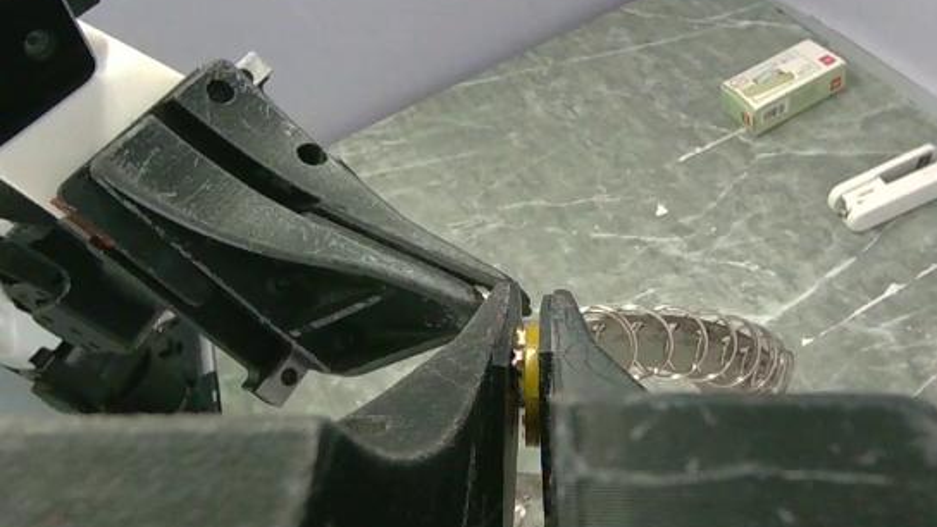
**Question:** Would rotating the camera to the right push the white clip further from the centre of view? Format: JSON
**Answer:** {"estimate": "no"}

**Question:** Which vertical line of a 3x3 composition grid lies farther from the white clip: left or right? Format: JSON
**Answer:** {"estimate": "left"}

